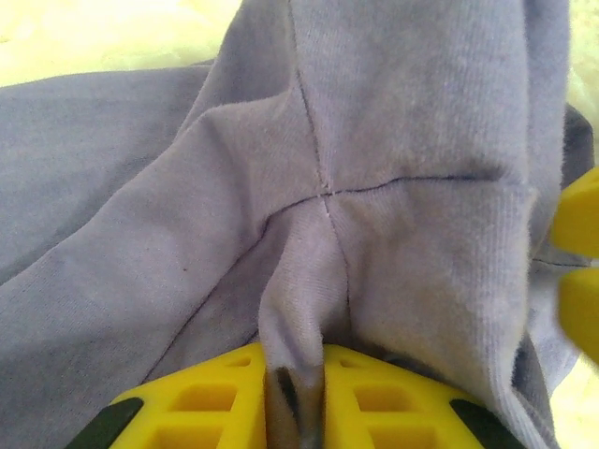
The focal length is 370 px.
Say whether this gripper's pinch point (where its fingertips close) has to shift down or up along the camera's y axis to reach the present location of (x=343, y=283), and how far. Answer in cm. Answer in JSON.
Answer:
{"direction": "up", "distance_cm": 2.2}

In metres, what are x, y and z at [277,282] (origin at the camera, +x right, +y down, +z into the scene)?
(-0.003, 0.012, 0.080)

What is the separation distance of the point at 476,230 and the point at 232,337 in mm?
73

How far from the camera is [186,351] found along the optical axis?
4.20 inches

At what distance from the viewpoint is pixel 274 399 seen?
0.239 feet

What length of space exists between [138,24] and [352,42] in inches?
7.14

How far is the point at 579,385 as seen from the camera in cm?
19.6

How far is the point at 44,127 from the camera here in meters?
0.12

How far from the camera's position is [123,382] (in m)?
0.10

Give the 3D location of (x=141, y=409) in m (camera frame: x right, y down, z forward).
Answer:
(-0.026, 0.031, 0.062)

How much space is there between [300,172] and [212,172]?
0.03 metres

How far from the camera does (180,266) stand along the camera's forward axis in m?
0.10

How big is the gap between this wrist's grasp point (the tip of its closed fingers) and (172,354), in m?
0.04

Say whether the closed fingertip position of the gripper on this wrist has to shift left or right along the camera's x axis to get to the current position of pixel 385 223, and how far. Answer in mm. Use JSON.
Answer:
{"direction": "right", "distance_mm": 17}

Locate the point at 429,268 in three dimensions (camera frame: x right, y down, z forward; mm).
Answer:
(23, 7, 63)

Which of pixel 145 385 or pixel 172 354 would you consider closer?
pixel 145 385

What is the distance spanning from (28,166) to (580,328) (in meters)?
0.15

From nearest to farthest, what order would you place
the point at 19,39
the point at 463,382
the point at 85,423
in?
the point at 463,382 < the point at 85,423 < the point at 19,39

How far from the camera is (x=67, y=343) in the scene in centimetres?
9.5

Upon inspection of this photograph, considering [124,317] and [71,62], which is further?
[71,62]

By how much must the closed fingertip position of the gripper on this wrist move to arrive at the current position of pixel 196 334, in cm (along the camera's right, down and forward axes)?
(-2.9, -0.3, 1.3)

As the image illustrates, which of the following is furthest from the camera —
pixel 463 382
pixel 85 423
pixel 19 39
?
pixel 19 39

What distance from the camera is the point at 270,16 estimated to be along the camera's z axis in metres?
0.09

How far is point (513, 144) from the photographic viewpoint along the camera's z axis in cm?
5.3

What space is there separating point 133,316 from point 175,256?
20 millimetres

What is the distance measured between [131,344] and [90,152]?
0.07 m

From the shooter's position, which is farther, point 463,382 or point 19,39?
point 19,39
